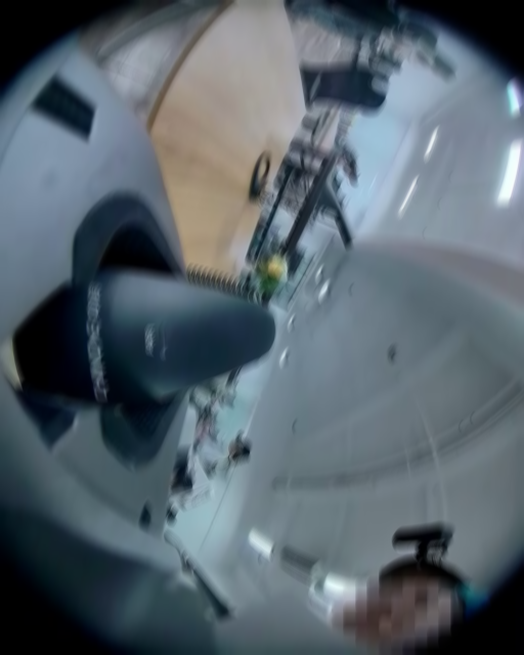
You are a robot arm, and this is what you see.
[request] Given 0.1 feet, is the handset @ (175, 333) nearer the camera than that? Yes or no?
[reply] no
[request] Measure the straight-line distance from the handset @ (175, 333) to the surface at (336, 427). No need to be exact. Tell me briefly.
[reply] 12 feet or so.
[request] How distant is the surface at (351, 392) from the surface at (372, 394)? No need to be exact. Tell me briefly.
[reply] About 2 feet.
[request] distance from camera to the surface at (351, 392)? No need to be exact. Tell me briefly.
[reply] Approximately 9 feet.
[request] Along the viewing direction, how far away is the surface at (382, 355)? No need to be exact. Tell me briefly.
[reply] Around 8 feet.
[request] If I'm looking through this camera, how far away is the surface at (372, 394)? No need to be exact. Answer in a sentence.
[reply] The camera is 8 feet from the surface at (372, 394).
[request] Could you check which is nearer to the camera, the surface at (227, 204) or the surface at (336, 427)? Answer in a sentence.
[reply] That would be the surface at (227, 204).
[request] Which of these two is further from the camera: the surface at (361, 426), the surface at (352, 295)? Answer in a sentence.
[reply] The surface at (352, 295) is further away.
